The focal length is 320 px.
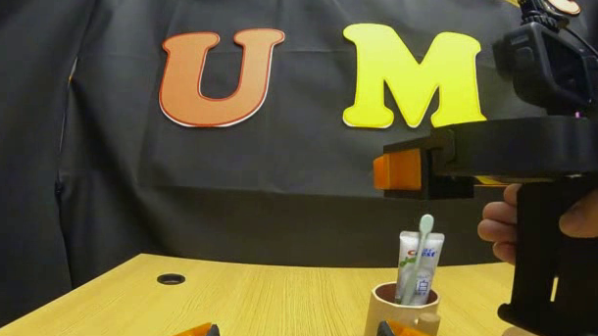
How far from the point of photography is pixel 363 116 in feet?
2.20

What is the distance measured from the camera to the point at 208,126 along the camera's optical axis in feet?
2.15

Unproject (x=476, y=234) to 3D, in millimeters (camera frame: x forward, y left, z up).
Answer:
(668, -441, -176)

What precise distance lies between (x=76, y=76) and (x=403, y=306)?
83.4cm

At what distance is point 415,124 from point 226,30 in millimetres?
507

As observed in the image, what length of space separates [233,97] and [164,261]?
43.3cm

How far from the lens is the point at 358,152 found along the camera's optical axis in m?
0.66

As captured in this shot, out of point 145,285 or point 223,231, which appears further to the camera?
point 223,231

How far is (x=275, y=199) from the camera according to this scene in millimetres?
649

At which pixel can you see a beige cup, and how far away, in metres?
(378, 314), 0.272 metres

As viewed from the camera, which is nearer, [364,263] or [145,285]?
[145,285]

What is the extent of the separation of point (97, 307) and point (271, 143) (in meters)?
0.48

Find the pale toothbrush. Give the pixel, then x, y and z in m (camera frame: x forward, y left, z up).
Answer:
[426, 225], at (0.267, -0.118, -0.058)

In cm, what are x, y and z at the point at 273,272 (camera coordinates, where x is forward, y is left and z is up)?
(59.7, 5.3, -23.9)

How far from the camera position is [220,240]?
2.122ft

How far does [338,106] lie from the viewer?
0.67m

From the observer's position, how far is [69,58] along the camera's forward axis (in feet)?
1.89

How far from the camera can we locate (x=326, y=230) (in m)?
0.66
